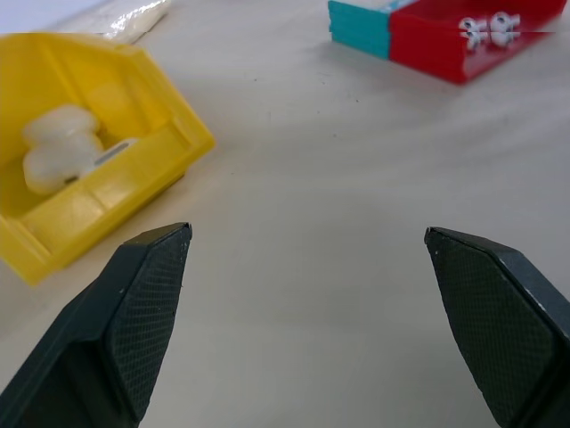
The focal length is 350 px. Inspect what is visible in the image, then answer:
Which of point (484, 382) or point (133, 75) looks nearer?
point (484, 382)

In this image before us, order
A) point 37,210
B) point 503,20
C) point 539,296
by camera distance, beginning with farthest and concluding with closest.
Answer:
point 503,20 > point 37,210 > point 539,296

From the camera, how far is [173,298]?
84 millimetres

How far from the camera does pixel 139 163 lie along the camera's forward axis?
20.4 cm

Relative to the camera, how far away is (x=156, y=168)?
0.208 metres

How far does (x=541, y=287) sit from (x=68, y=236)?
202mm

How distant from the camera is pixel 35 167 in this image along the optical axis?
24.2 centimetres

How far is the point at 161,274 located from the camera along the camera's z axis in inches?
3.02

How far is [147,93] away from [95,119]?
7.9 centimetres

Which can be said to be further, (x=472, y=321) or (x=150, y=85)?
(x=150, y=85)

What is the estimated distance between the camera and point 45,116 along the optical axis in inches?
10.94

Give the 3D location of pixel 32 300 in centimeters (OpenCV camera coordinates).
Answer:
(-13.2, 4.5, 18.4)

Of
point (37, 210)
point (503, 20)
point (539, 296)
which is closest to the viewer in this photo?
point (539, 296)

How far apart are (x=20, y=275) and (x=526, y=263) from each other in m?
0.210

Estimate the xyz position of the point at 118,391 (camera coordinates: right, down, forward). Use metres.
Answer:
(-0.029, 0.031, 0.061)

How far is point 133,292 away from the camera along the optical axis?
64 millimetres

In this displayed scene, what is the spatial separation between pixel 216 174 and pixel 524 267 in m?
0.203

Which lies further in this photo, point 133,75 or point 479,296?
point 133,75

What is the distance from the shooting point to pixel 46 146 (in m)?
0.254

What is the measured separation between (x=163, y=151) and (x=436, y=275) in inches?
6.76

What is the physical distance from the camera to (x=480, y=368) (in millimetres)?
73

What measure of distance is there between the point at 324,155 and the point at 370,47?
0.551 ft

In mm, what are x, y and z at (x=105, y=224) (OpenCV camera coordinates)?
(-98, 5, 194)
